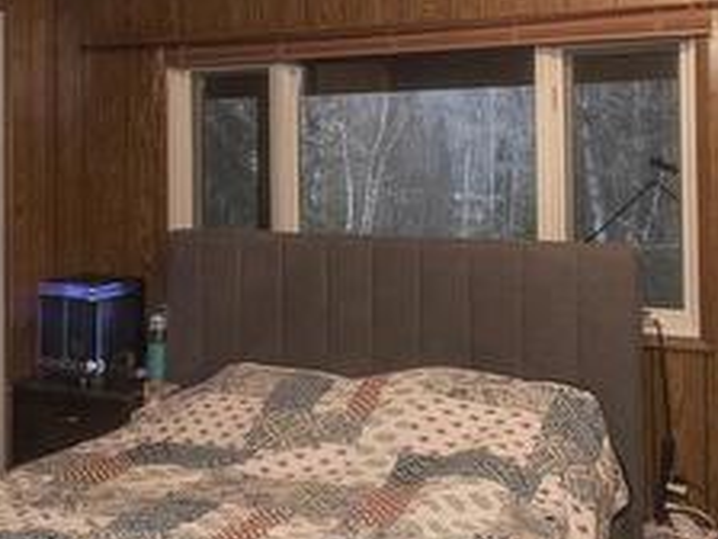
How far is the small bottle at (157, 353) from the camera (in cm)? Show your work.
Opposite edges: (155, 307), (155, 397)
Physical size ≈ 35.5 cm
Size in pixels = 397 - 307 = 90 px
Focal length ≈ 1000 px
Depth = focal length × physical size / size in pixels = 1000 × 35.5 / 90 = 394.4 cm
